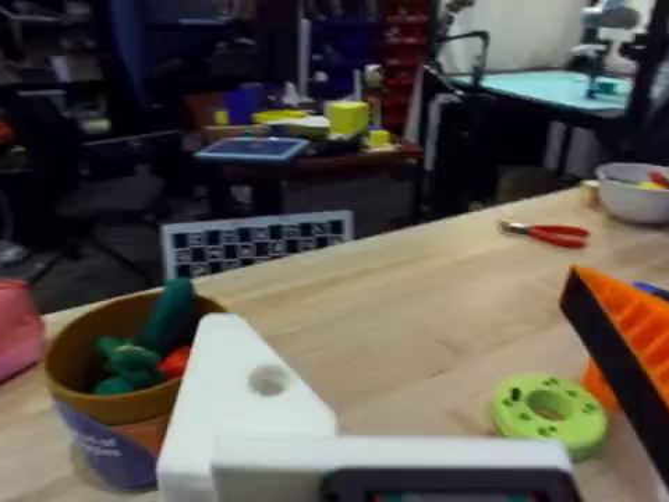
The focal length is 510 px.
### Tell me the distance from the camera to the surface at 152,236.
~3.10 m

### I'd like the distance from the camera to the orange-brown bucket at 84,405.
~0.34 m

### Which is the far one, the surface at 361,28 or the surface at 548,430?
the surface at 361,28

